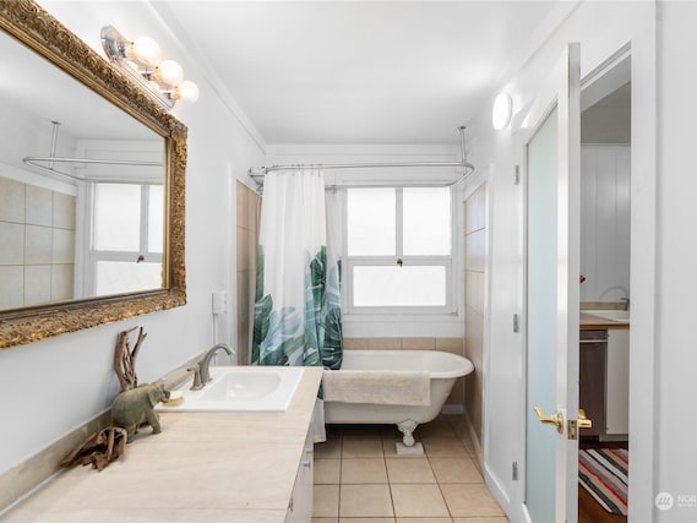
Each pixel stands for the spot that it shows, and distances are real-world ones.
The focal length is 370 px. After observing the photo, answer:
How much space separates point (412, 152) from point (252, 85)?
5.22 ft

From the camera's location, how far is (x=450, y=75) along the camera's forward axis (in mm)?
2042

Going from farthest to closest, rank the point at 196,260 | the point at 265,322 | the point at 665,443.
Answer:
the point at 265,322
the point at 196,260
the point at 665,443

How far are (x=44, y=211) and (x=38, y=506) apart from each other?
699mm

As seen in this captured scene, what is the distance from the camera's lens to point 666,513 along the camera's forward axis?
898 mm

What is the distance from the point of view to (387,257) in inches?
132

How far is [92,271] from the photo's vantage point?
1.10m

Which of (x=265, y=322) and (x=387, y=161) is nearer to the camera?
(x=265, y=322)

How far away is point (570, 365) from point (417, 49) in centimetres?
157

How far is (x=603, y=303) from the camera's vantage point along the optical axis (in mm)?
3076

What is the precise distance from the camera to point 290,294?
261 centimetres

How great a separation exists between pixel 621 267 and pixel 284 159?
121 inches

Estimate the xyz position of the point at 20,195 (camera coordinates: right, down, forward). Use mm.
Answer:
(-764, -154, 863)

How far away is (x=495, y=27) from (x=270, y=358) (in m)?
2.26

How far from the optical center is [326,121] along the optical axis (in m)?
2.73

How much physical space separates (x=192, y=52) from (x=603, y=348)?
3.13 meters

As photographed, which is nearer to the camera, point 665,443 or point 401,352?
point 665,443

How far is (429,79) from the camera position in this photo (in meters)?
2.08

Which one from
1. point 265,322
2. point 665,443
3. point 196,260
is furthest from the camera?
point 265,322

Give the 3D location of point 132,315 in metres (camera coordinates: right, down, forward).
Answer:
(-0.73, 0.18, 1.25)

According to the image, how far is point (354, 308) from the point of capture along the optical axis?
3343 millimetres

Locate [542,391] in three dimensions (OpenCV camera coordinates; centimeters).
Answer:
(80, 54, 150)
